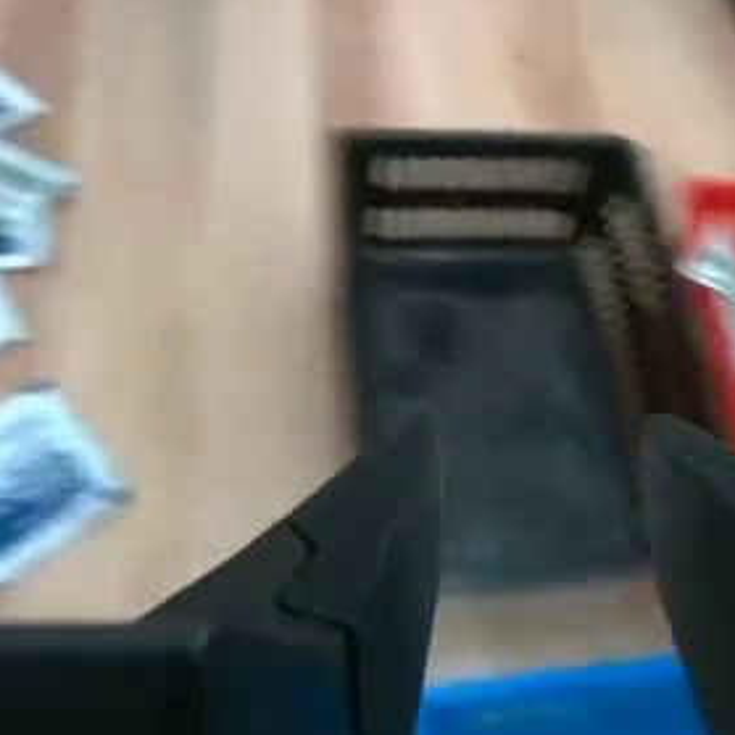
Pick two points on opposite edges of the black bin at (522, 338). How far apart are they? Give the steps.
Real size ≈ 15.1 cm
Edge pixels: (507, 134), (546, 581)
Size in pixels = √((546 - 507)² + (581 - 134)²) = 449 px
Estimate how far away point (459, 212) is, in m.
0.322
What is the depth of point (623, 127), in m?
0.393
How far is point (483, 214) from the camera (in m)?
0.325
